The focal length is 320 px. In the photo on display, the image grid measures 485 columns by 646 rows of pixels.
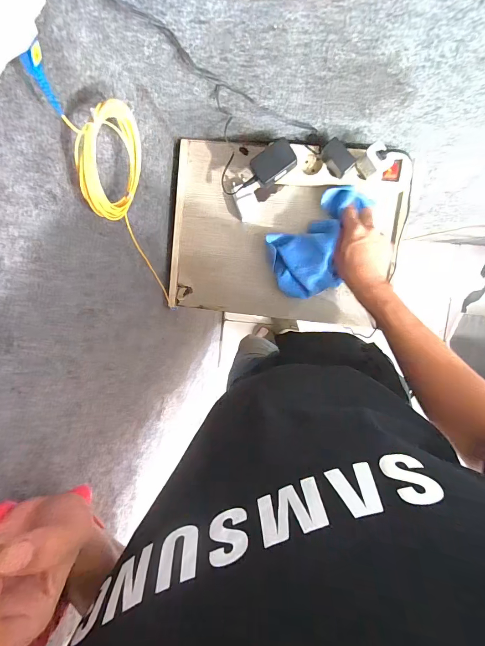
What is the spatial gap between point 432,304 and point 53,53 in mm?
1593

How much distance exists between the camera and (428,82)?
1.176ft

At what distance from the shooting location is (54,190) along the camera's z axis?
0.283m

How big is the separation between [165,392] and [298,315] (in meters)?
0.331

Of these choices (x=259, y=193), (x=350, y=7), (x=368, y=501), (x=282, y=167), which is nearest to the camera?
(x=368, y=501)

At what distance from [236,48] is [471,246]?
132.1 centimetres

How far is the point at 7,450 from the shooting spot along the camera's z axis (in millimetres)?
266

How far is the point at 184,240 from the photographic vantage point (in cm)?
59.0

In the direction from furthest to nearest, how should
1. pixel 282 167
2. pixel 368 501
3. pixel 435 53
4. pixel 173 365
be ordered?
pixel 173 365, pixel 282 167, pixel 435 53, pixel 368 501

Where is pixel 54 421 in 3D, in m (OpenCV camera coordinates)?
(-0.189, 0.099, 0.325)

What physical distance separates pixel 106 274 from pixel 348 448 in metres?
0.323

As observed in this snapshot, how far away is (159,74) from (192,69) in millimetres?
42

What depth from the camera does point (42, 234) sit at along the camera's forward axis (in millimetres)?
275

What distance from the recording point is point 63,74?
0.281 metres

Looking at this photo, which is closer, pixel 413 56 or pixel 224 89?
pixel 413 56

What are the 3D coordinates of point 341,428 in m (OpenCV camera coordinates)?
(0.086, 0.092, 0.283)

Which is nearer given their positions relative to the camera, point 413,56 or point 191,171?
point 413,56

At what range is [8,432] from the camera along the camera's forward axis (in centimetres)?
26.6

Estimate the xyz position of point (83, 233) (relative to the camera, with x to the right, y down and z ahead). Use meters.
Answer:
(-0.165, -0.092, 0.335)

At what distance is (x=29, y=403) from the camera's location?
0.286 meters

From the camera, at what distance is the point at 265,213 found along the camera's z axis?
0.571 m

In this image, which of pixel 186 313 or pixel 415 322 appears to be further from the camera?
pixel 186 313

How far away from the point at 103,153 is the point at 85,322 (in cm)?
18.8
